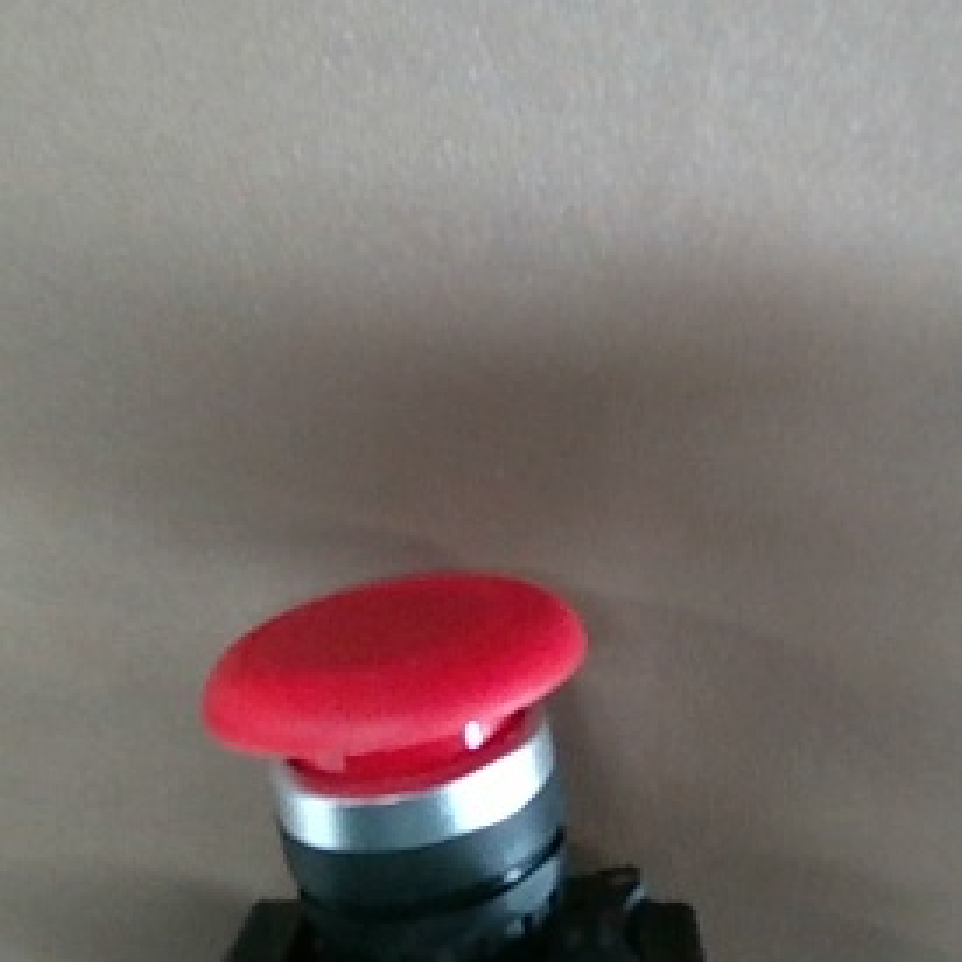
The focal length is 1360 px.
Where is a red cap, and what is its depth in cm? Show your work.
Position in the image: (386, 683)
Endpoints: (203, 708), (578, 661)
Span in the image = sqrt((578 - 203)^2 + (708 - 661)^2) = 378 px
True span: about 3.9 cm
Depth = focal length * true span / span in the image = 1360 * 3.9 / 378 = 14.0 cm
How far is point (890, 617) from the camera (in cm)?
15.6
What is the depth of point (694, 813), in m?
0.163
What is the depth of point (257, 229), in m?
0.152
